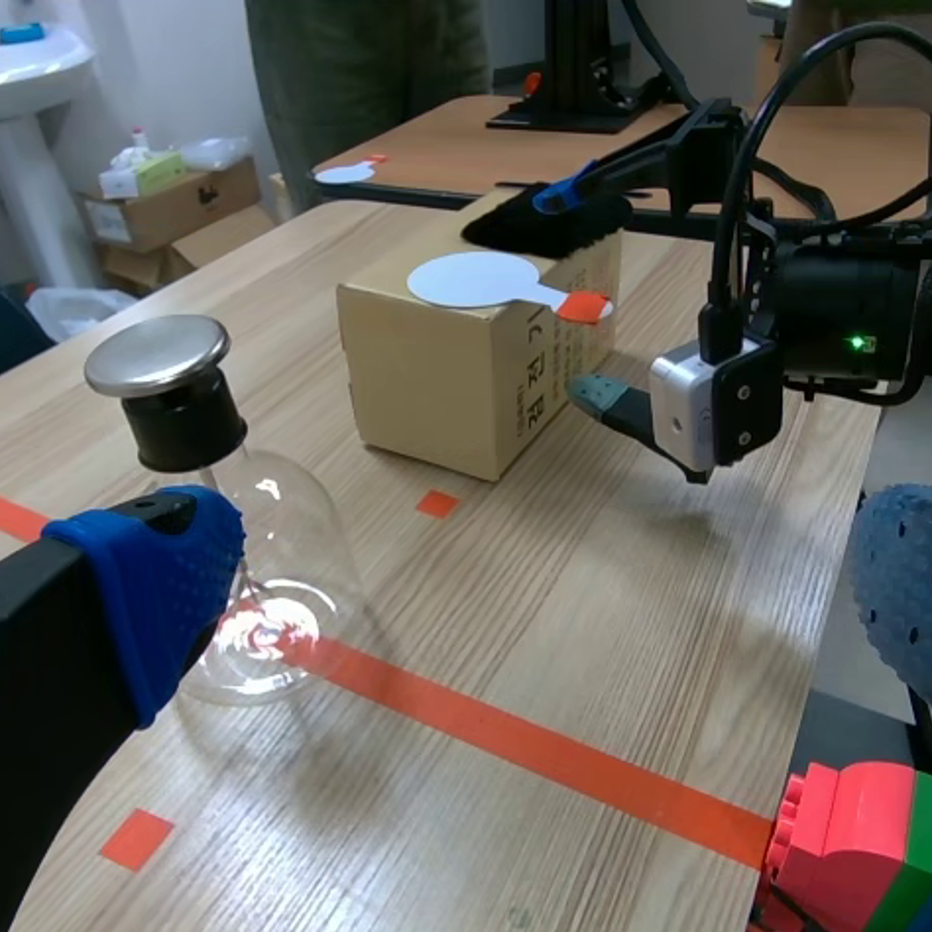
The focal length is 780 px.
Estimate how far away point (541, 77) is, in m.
1.067
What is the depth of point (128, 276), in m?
2.213
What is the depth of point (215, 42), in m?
2.231
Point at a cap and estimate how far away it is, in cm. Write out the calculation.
Location: (158, 364)
Edges: (150, 321), (179, 472)
Size in pixels = √((179 - 150)² + (472 - 321)²) = 154 px
Real size ≈ 5.5 cm
Depth = focal length · real size / size in pixels = 780 · 5.5 / 154 = 27.9 cm
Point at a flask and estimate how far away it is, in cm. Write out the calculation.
Location: (297, 594)
Edges: (172, 316), (288, 690)
Size in pixels = √((288 - 172)² + (690 - 316)²) = 392 px
Real size ≈ 16.2 cm
Depth = focal length · real size / size in pixels = 780 · 16.2 / 392 = 32.2 cm
